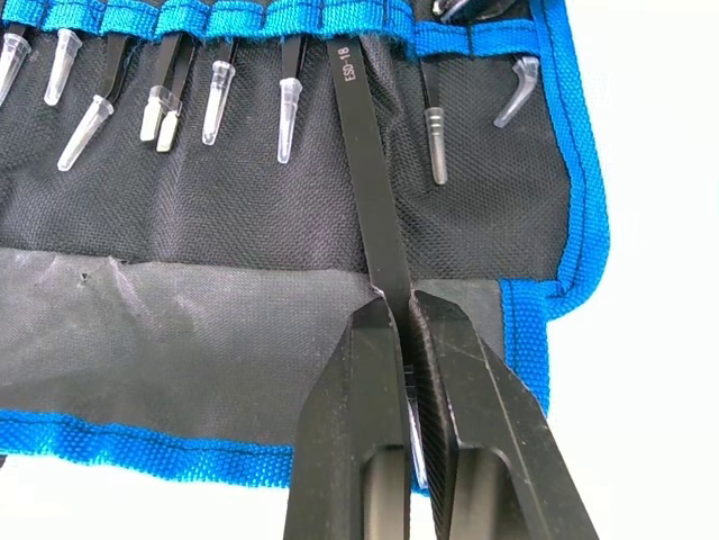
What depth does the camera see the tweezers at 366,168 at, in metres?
Approximately 0.109 m.
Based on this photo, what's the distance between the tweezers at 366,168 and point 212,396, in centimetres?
That's roughly 6.7 cm.
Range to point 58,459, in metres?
It's about 0.107 m away.
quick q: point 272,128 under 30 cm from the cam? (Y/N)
Y
